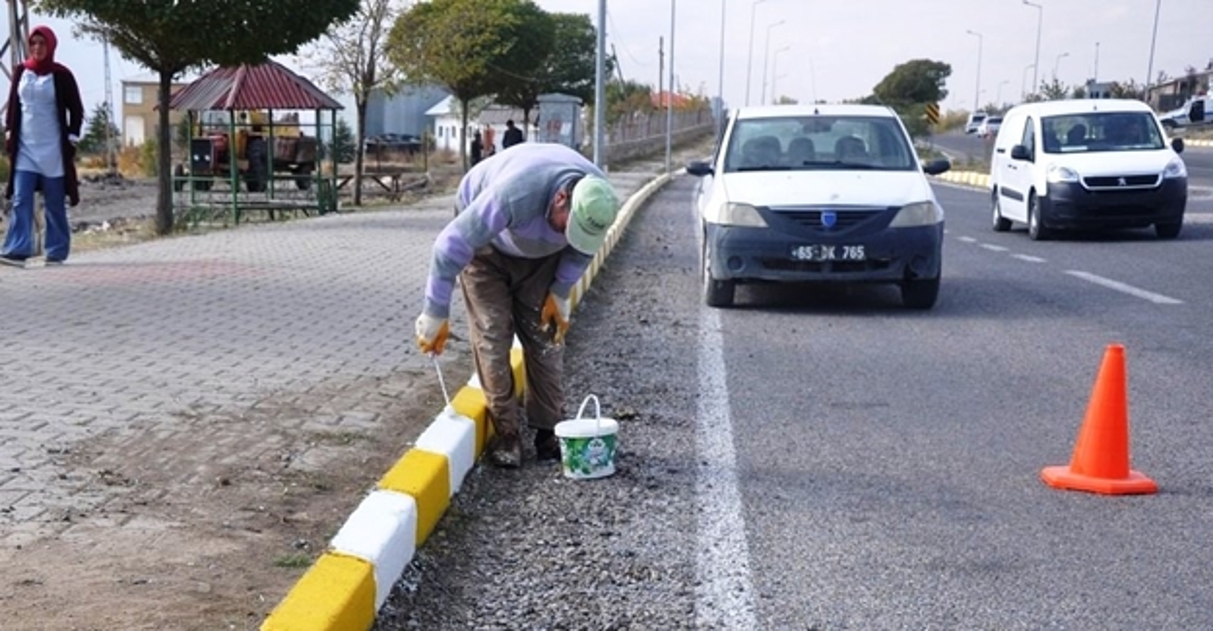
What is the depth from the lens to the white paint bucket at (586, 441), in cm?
625.4
